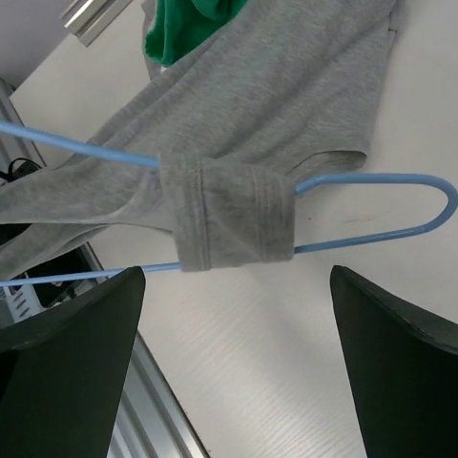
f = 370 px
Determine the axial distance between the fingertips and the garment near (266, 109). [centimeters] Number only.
20.7
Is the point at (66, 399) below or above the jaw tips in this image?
below
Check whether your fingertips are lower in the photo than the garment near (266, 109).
yes
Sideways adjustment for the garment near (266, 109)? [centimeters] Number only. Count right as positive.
+2.5
